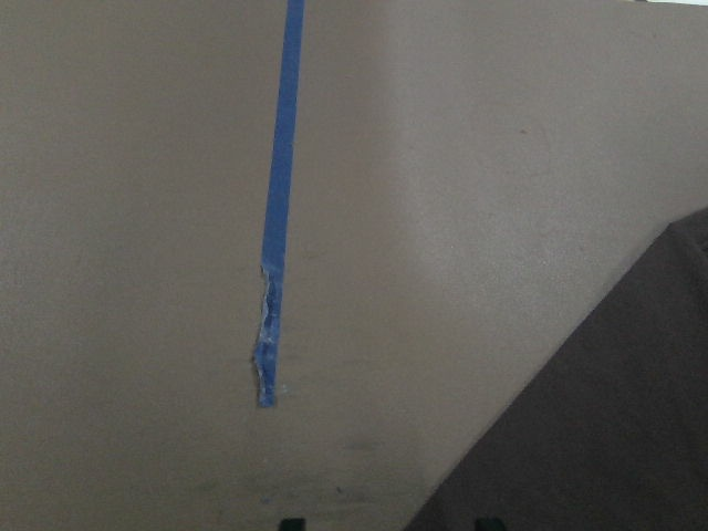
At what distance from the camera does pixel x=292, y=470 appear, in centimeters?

18.0 centimeters

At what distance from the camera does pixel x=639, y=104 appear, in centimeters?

28.0 centimeters

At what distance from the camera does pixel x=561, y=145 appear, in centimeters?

26.2 centimeters

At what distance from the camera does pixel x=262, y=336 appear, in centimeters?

20.3 centimeters

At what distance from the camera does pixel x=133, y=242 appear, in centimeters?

22.2 centimeters

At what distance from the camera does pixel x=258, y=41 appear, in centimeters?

28.9 centimeters

